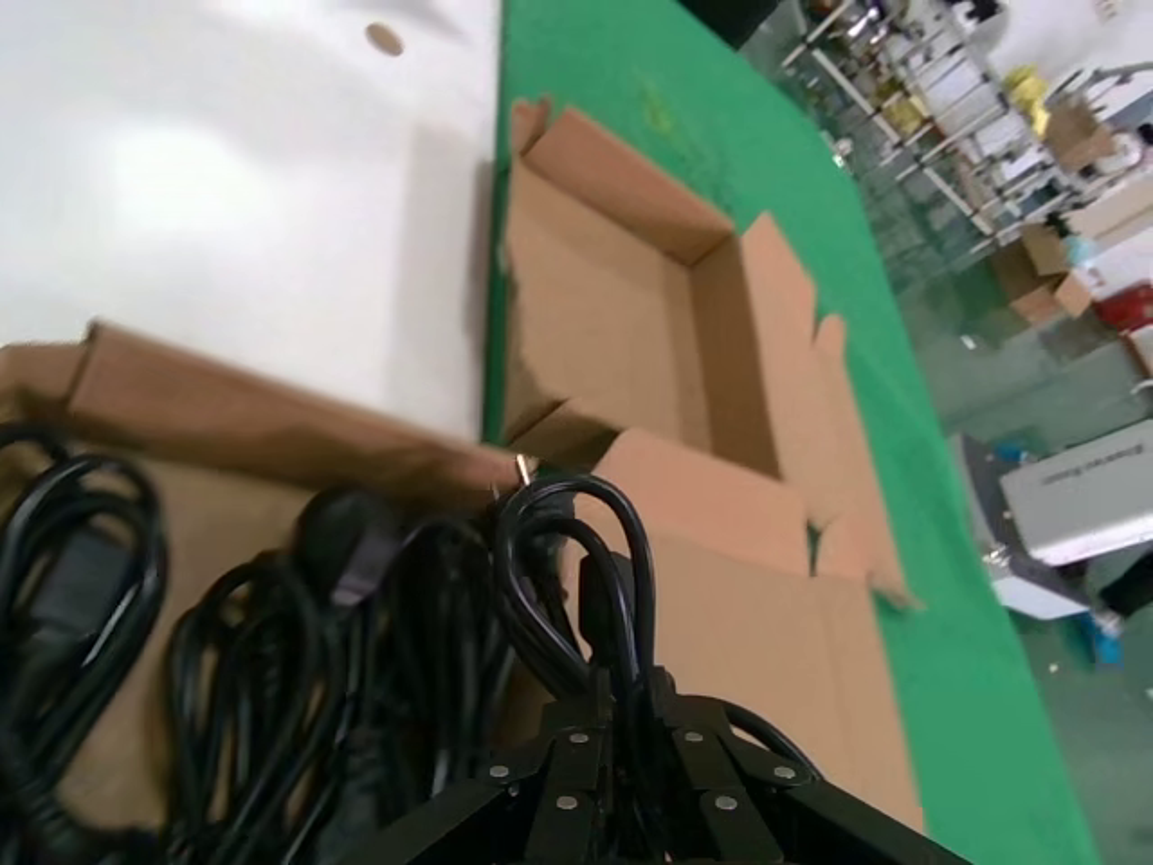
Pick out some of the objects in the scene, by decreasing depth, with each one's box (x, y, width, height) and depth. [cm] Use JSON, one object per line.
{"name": "metal frame rack", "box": [782, 0, 310, 254], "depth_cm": 475.7}
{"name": "small cardboard box", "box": [991, 225, 101, 99], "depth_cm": 470.1}
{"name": "yellow object", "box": [876, 81, 52, 56], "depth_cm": 429.0}
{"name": "small cardboard box", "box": [1045, 99, 70, 74], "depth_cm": 425.8}
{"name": "yellow object", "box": [1003, 65, 47, 72], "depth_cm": 407.7}
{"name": "white box", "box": [1002, 420, 151, 146], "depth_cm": 210.1}
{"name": "open brown cardboard box", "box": [504, 101, 418, 726], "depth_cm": 52.7}
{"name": "small cardboard box", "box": [504, 101, 406, 503], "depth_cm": 51.9}
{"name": "small cardboard box", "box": [0, 326, 922, 501], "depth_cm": 27.4}
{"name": "open brown cardboard box", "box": [0, 326, 515, 499], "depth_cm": 27.4}

